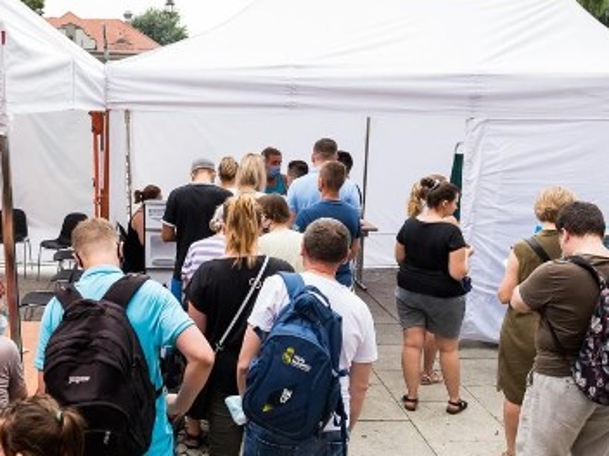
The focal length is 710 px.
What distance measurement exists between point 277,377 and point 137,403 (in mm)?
546

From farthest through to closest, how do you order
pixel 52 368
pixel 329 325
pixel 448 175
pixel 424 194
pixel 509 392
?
pixel 448 175 → pixel 424 194 → pixel 509 392 → pixel 329 325 → pixel 52 368

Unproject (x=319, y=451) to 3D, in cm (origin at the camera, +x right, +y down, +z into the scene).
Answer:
(4, 83, 266)

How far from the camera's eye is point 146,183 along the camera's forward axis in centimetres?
930

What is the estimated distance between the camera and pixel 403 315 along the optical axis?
5274 mm

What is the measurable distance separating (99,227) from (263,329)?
726 mm

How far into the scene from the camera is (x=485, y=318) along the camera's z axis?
6.96m

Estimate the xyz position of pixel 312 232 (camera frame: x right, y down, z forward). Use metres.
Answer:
(0.01, 0.02, 2.81)

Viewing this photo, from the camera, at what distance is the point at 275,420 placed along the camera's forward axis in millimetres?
2551

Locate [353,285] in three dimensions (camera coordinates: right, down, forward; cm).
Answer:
(50, 67, 833)

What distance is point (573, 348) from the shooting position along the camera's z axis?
3376 mm

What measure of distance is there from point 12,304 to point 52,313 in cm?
90

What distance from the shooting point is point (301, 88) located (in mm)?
5782

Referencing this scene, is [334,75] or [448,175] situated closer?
[334,75]

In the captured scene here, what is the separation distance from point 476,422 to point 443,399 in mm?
394

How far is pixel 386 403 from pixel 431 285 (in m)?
1.00

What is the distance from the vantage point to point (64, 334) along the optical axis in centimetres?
215

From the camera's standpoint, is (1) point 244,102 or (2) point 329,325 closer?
(2) point 329,325

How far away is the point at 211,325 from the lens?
10.2ft

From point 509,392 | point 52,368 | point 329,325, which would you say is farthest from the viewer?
point 509,392

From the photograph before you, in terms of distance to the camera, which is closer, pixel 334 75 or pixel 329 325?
pixel 329 325

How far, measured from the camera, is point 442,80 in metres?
6.02

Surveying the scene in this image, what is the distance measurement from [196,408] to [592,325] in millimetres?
1766
